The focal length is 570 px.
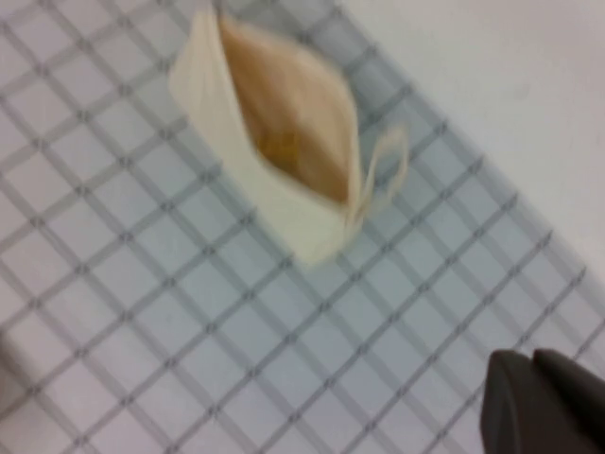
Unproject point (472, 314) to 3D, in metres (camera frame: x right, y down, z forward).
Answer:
(0.151, 0.066, 0.507)

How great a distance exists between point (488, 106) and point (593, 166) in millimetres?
98

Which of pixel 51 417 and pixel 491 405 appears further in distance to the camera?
pixel 51 417

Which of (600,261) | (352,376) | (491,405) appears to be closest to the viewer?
(491,405)

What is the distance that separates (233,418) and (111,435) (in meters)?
0.088

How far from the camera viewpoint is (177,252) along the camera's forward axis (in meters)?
0.451

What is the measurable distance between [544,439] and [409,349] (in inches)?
16.25

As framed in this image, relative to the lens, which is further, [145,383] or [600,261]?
[600,261]

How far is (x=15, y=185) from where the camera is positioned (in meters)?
0.430

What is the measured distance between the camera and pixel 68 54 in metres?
0.460

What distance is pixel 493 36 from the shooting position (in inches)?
17.64

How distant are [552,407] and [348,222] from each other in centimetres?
31.8

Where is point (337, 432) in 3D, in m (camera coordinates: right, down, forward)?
(0.029, 0.153, 0.456)

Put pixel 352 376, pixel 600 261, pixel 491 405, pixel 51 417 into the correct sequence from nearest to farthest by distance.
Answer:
1. pixel 491 405
2. pixel 51 417
3. pixel 352 376
4. pixel 600 261

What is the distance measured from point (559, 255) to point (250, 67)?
0.333 meters

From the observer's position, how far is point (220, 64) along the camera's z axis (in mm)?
381

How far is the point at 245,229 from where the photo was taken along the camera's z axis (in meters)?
0.470

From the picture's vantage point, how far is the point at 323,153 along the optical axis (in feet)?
1.480

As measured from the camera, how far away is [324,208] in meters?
0.400

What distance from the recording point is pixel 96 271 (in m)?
0.433

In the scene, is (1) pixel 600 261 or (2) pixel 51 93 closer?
(2) pixel 51 93

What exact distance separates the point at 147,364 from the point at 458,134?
0.340m

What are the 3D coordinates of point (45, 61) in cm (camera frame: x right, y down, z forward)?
(-20.0, -13.9, 45.4)
